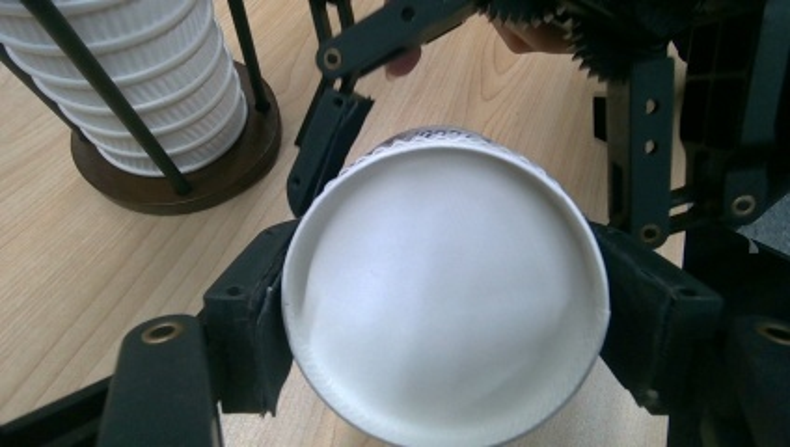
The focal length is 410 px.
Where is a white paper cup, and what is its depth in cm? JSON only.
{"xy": [446, 293], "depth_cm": 7.5}
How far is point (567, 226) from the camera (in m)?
0.072
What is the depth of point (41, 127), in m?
0.225
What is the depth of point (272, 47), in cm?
26.9
